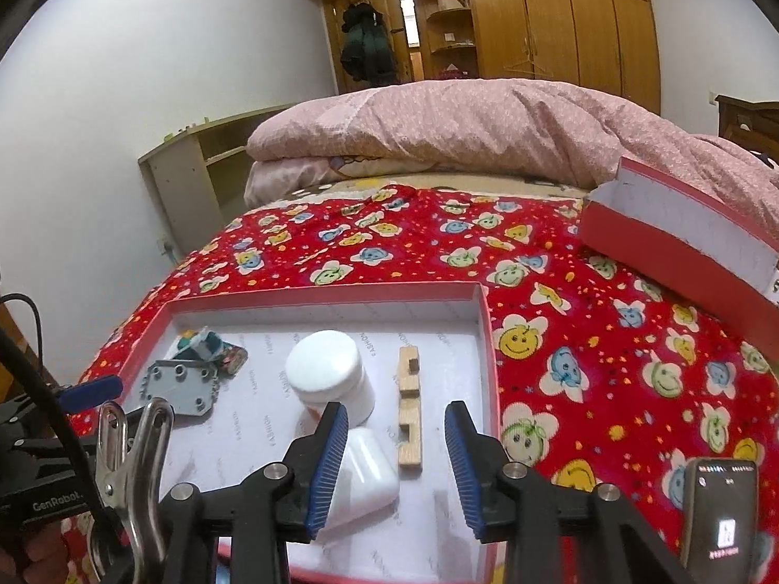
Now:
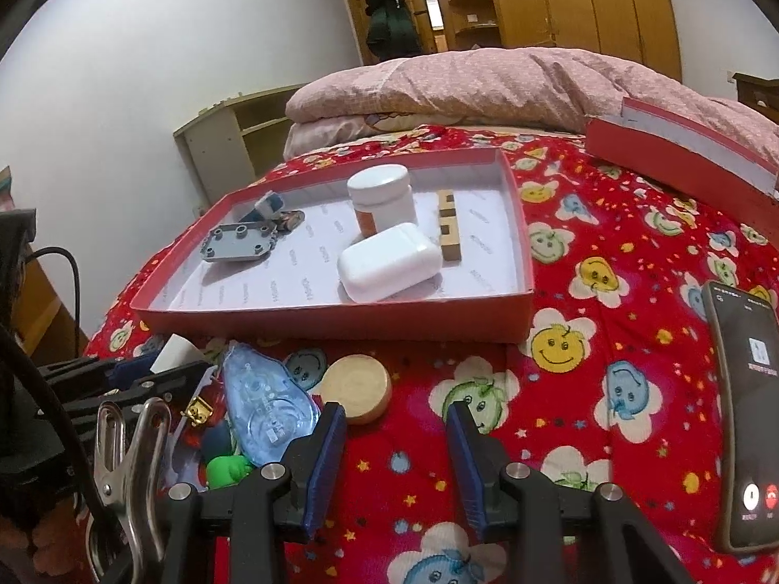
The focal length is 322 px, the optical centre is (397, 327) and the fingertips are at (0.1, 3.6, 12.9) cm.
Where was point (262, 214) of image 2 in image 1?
[200, 355]
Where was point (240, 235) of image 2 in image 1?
[180, 378]
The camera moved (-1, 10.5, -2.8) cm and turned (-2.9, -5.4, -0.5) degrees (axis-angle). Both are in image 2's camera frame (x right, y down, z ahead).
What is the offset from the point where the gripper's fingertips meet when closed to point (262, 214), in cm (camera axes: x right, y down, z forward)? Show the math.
Match in image 1: (200, 355)
Lens distortion: too large to triangulate
Depth ≈ 24.8 cm
Right of the camera ≈ -11.6 cm
Down from the camera ≈ -9.8 cm
Offset = (right, down, depth) − fingertips = (-11.6, -9.8, 24.8) − (0.1, 3.6, 12.9) = (-11.7, -13.4, 11.9) cm
Is that point where the fingertips would close? no
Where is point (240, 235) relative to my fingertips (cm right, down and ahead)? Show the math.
Match in image 1: (180, 378)
Lens distortion: too large to triangulate
Depth ≈ 24.6 cm
Right of the camera ≈ -13.6 cm
Down from the camera ≈ -7.9 cm
Offset = (right, down, depth) − fingertips = (-13.6, -7.9, 24.6) − (0.1, 3.6, 12.9) = (-13.7, -11.5, 11.7) cm
Is that point where the fingertips would close? no
